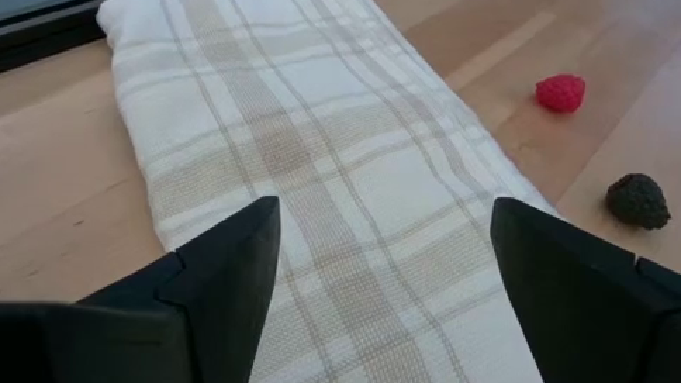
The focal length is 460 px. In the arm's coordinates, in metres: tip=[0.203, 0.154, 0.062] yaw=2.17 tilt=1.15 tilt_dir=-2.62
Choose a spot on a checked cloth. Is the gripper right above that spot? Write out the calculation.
Checked cloth: at (290, 148)
Going straight down, the gripper lands at: (326, 343)
Gap right in the picture ≈ -0.021 m
Gap up in the picture ≈ 0.092 m
Picture right, in the arm's axes = (cos(yaw), sin(yaw)) = (cos(2.17), sin(2.17)) = (-0.564, 0.826)
Picture up, in the arm's axes = (-sin(yaw), cos(yaw)) = (-0.826, -0.564)
Move = gap right × picture right + gap up × picture up = -0.021 × (-0.564, 0.826) + 0.092 × (-0.826, -0.564) = (-0.064, -0.069) m
Goal = tip + move = (0.203, 0.154) + (-0.064, -0.069) = (0.139, 0.085) m
Distance to move = √((-0.064)² + (-0.069)²) = 0.094 m
Lined up (within 0.02 m)? 0.094 ≥ 0.02, so no
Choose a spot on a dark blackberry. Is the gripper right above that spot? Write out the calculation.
Dark blackberry: at (638, 200)
Going straight down, the gripper lands at: (326, 343)
Gap right in the picture ≈ 0.157 m
Gap up in the picture ≈ 0.077 m
Picture right, in the arm's axes = (cos(yaw), sin(yaw)) = (cos(2.17), sin(2.17)) = (-0.564, 0.826)
Picture up, in the arm's axes = (-sin(yaw), cos(yaw)) = (-0.826, -0.564)
Move = gap right × picture right + gap up × picture up = 0.157 × (-0.564, 0.826) + 0.077 × (-0.826, -0.564) = (-0.152, 0.086) m
Goal = tip + move = (0.203, 0.154) + (-0.152, 0.086) = (0.051, 0.240) m
Distance to move = √((-0.152)² + 0.086²) = 0.175 m
Lined up (within 0.02 m)? 0.175 ≥ 0.02, so no
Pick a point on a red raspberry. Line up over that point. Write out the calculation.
Red raspberry: at (562, 92)
Going straight down, the gripper lands at: (326, 343)
Gap right in the picture ≈ 0.141 m
Gap up in the picture ≈ 0.155 m
Picture right, in the arm's axes = (cos(yaw), sin(yaw)) = (cos(2.17), sin(2.17)) = (-0.564, 0.826)
Picture up, in the arm's axes = (-sin(yaw), cos(yaw)) = (-0.826, -0.564)
Move = gap right × picture right + gap up × picture up = 0.141 × (-0.564, 0.826) + 0.155 × (-0.826, -0.564) = (-0.208, 0.029) m
Goal = tip + move = (0.203, 0.154) + (-0.208, 0.029) = (-0.005, 0.183) m
Distance to move = √((-0.208)² + 0.029²) = 0.210 m
Lined up to begin with (within 0.02 m)? 0.210 ≥ 0.02, so no
